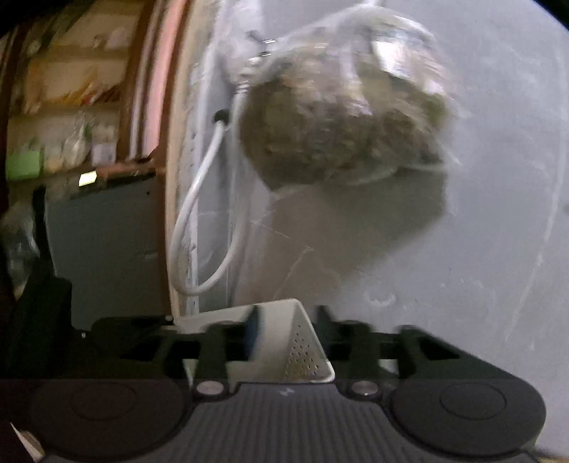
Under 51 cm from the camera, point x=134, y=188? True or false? False.
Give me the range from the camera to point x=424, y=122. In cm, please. 19.3 cm.
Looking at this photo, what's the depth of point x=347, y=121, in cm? 23.7 cm.
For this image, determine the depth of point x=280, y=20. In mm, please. 414 mm.
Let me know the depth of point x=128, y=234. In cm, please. 81.7 cm.
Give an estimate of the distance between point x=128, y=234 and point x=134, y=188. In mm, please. 161 mm.
